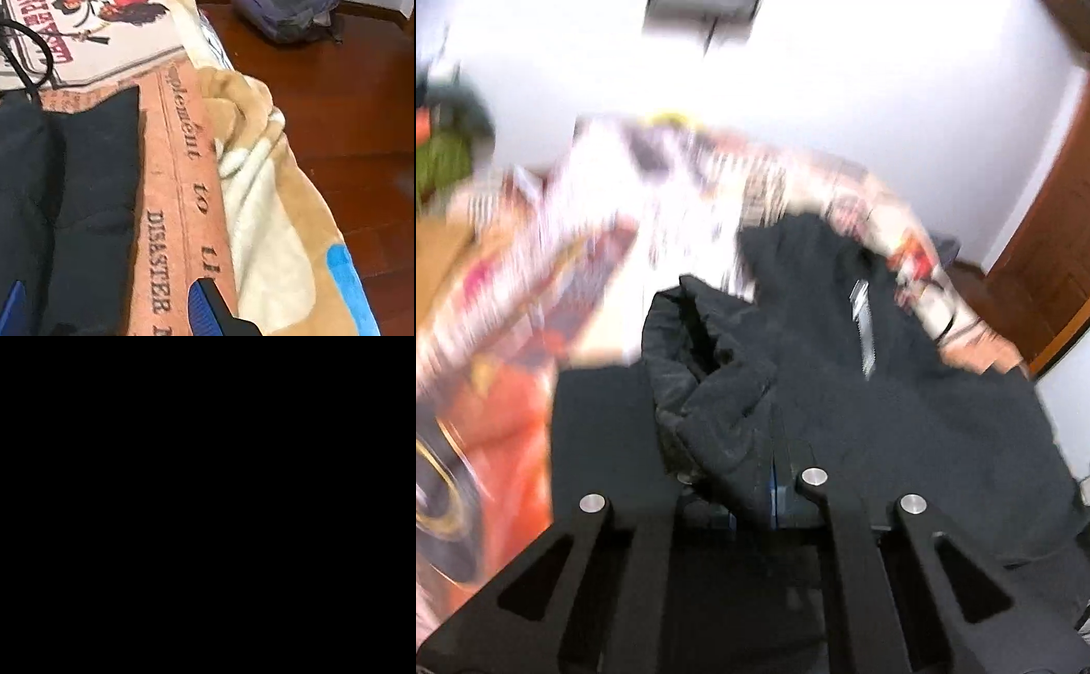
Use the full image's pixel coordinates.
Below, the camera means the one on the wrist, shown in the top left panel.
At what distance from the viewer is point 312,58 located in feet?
4.523

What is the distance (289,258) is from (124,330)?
0.129 metres

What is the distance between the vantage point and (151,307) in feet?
0.556

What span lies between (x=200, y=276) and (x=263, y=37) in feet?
4.424

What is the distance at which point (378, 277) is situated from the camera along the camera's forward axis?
86.7cm

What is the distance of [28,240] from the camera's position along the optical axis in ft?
0.582

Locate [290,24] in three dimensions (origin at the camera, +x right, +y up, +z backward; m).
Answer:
(0.323, 0.510, -1.279)

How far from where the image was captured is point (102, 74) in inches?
14.76

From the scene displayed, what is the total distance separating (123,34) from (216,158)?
254mm

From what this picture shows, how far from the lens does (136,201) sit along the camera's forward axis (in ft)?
0.707

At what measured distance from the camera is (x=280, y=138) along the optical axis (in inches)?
13.03

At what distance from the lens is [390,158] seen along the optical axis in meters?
1.133

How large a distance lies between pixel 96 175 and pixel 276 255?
0.420 ft

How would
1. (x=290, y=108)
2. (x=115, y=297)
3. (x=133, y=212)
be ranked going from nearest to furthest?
(x=115, y=297), (x=133, y=212), (x=290, y=108)

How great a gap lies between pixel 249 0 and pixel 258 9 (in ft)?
0.158

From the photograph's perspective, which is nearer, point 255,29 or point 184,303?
point 184,303

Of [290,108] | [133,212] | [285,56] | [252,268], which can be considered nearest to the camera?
[133,212]

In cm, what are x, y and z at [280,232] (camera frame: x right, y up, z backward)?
(5.3, -4.4, -26.1)

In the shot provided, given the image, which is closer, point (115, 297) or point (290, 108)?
point (115, 297)

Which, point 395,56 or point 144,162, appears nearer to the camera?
point 144,162

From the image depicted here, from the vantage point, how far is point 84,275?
17.2 cm

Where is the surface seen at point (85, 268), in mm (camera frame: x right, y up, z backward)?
(-59, -50, -175)

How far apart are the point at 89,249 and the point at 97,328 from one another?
0.044m
